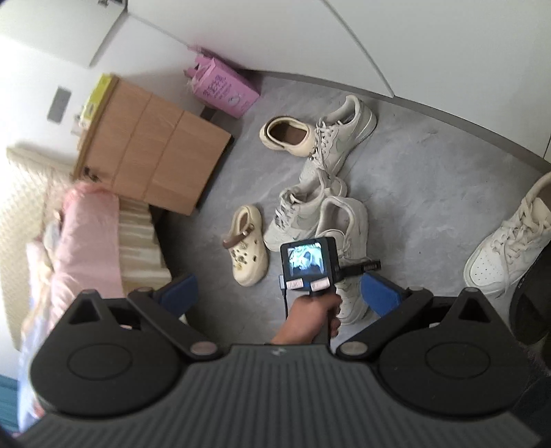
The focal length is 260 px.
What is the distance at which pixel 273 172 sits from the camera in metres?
0.845

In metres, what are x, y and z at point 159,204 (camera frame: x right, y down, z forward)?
(-0.498, -0.050, 0.979)

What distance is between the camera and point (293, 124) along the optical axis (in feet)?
2.491

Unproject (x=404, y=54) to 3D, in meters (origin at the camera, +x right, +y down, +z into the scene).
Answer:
(0.197, -0.256, 0.312)

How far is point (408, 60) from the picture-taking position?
318 millimetres

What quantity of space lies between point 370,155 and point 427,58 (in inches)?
13.10

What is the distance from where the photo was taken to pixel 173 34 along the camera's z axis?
2.989 feet

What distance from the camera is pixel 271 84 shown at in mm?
996

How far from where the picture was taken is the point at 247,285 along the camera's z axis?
2.438ft

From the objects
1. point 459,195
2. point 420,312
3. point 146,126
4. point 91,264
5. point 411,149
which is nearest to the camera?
point 420,312

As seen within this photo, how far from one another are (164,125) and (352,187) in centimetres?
69.7

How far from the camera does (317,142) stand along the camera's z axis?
62.8 centimetres

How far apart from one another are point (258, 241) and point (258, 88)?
2.351 feet

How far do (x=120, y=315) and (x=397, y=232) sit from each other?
539 millimetres

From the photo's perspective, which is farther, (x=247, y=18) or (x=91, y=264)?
(x=91, y=264)

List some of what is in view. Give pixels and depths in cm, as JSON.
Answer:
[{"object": "grey floor", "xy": [413, 179], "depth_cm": 51.3}]

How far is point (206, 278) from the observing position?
3.157ft

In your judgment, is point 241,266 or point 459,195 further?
point 241,266
